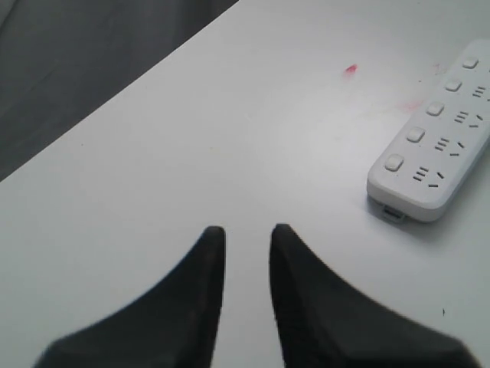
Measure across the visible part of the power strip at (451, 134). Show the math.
Physical size ≈ 7.6 cm
Edge pixels: (416, 109), (480, 155)
Size in the image = √((480 − 416)² + (155 − 109)²) = 79 px
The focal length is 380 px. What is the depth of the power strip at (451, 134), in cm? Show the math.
Depth = focal length × physical size / size in the image = 380 × 7.6 / 79 = 36.6 cm
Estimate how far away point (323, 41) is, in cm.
58.3
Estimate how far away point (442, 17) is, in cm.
55.5
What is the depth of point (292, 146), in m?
0.457
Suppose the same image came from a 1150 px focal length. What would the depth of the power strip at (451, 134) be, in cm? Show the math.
Depth = focal length × physical size / size in the image = 1150 × 7.6 / 79 = 110.6 cm
